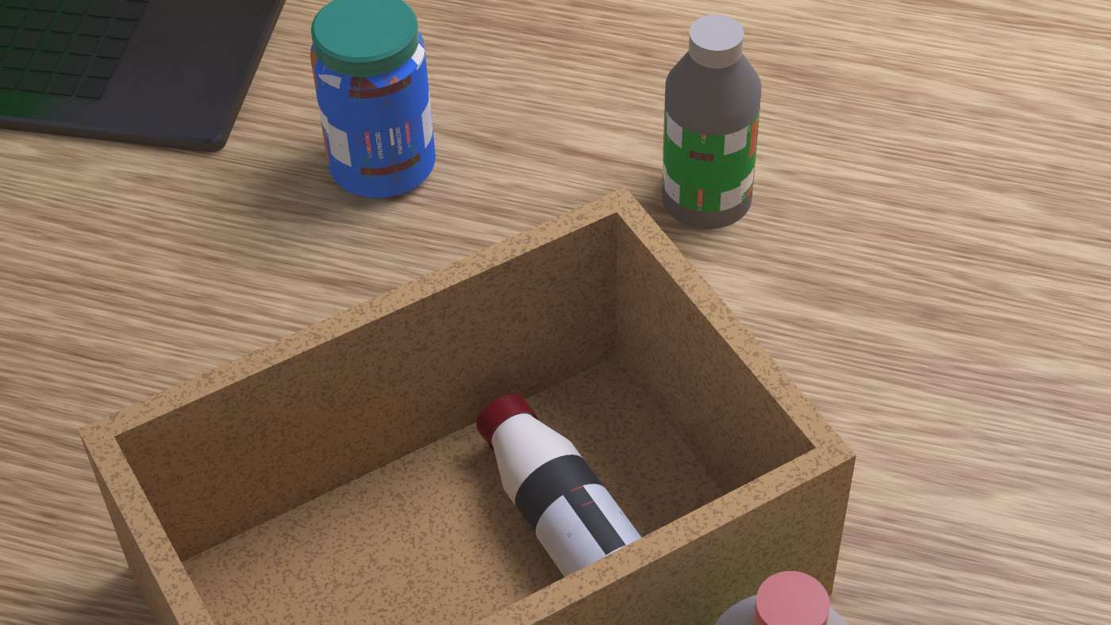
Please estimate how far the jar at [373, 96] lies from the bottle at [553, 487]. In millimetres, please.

265

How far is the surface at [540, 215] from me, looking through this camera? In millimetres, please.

1100

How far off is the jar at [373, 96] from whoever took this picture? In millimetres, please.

1041

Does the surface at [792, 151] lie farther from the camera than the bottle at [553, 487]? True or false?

true

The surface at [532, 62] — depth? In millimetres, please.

1188

